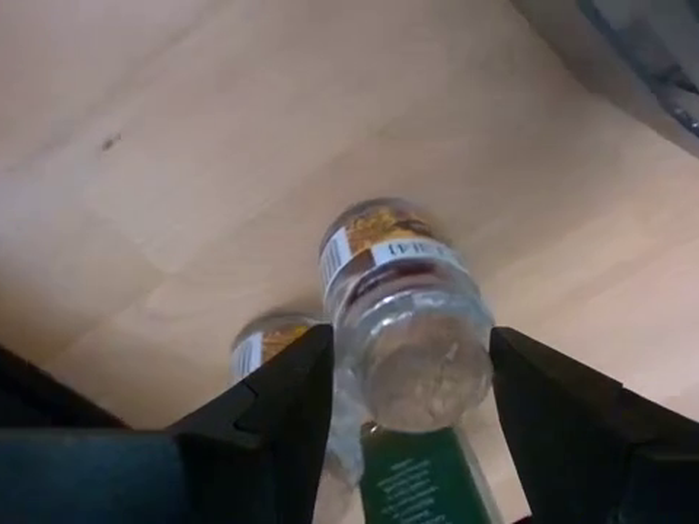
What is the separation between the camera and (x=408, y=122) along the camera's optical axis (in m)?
0.130

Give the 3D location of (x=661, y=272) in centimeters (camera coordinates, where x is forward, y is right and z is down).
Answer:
(17.4, 11.8, 0.4)

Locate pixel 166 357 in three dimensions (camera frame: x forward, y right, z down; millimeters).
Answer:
(162, -62, 33)

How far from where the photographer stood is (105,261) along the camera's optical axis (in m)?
0.140

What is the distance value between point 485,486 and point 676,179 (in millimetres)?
124

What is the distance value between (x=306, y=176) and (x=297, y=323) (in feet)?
0.166

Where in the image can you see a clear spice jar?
[401,297]

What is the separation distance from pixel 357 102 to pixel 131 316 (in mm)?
97

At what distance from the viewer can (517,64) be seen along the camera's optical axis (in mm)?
125

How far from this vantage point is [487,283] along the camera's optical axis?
0.536 feet

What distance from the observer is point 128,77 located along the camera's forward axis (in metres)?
0.115

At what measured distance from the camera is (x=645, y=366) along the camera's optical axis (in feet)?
0.662

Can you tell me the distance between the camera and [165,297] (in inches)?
5.88

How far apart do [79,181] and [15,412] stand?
0.076 m

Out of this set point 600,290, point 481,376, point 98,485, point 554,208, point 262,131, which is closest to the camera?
point 98,485

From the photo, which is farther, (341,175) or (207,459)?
(341,175)

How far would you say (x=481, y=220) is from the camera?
150 mm

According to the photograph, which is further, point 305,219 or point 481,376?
point 305,219
